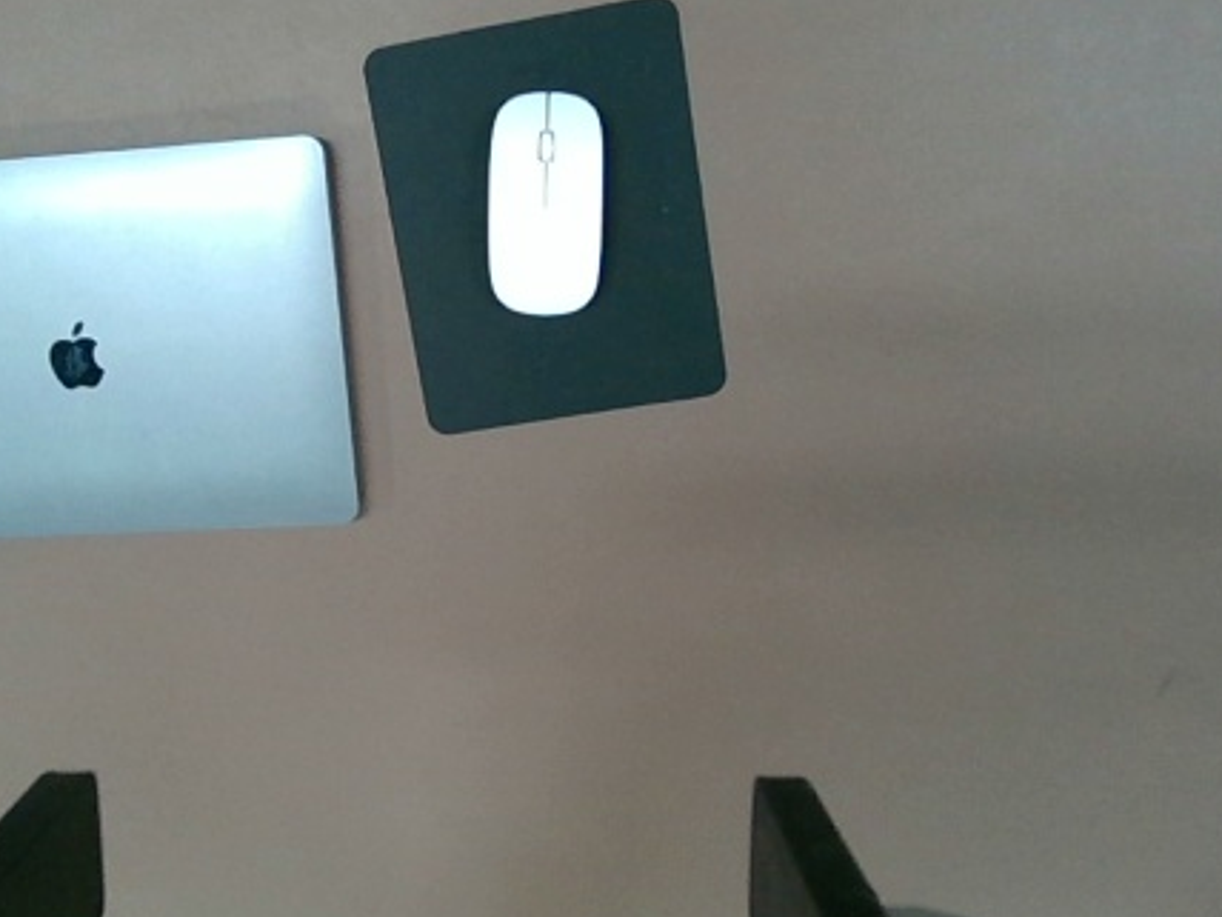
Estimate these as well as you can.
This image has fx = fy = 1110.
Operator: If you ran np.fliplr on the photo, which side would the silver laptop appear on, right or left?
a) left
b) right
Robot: b)
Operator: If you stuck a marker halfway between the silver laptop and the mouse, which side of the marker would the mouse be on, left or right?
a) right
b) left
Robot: a)
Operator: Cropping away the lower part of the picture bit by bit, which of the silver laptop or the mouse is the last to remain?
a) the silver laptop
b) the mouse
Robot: b)
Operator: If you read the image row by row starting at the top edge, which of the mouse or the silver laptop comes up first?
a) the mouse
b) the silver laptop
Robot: a)
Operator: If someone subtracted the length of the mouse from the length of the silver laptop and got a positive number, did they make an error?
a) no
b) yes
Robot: a)
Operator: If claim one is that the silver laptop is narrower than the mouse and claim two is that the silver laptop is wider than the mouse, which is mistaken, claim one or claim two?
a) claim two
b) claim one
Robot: b)
